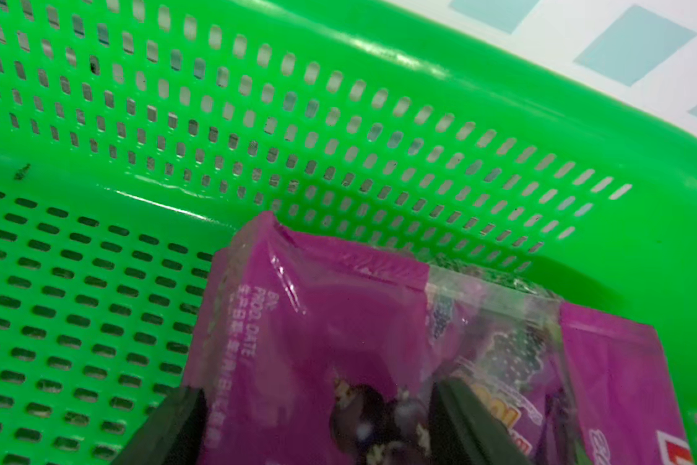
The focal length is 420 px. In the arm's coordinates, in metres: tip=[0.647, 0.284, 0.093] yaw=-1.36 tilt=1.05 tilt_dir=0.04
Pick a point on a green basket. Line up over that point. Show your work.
Green basket: pixel (40, 84)
Going straight down, the gripper lands at: (321, 418)
Gap right in the image ~ -0.096 m
Gap up in the image ~ 0.097 m
Image right, in the arm's axes = (cos(yaw), sin(yaw)) = (cos(-1.36), sin(-1.36)) = (0.209, -0.978)
Image up, in the arm's axes = (-sin(yaw), cos(yaw)) = (0.978, 0.209)
Move = gap right * image right + gap up * image up = -0.096 * (0.209, -0.978) + 0.097 * (0.978, 0.209) = (0.075, 0.114) m
Target = tip + move = (0.647, 0.284) + (0.075, 0.114) = (0.722, 0.398) m
Length of the move = sqrt(0.075**2 + 0.114**2) = 0.136 m
Lined up before moving (within 0.02 m)? 0.136 >= 0.02, so no
